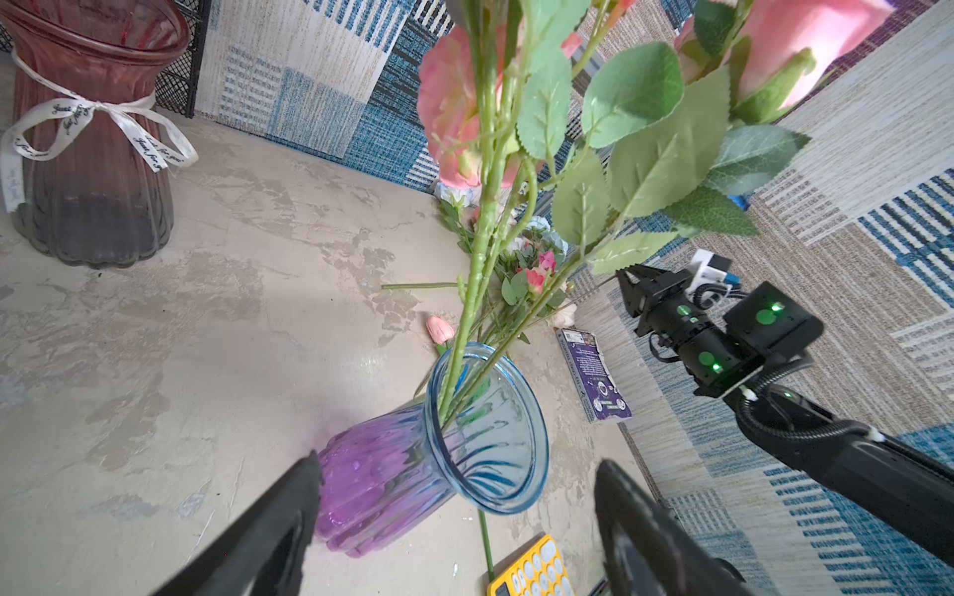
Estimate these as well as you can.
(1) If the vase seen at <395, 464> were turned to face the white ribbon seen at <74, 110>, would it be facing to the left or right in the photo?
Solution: Left
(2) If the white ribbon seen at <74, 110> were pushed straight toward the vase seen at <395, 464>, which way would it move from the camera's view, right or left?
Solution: Right
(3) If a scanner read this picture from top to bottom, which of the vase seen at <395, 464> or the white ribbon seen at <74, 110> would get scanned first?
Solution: The white ribbon
